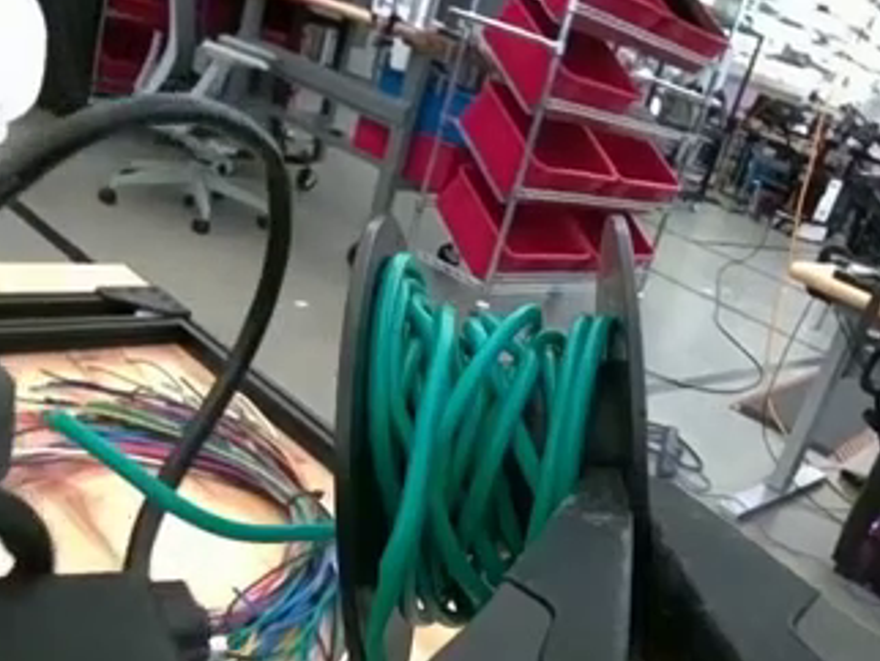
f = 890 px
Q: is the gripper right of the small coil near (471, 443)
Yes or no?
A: yes
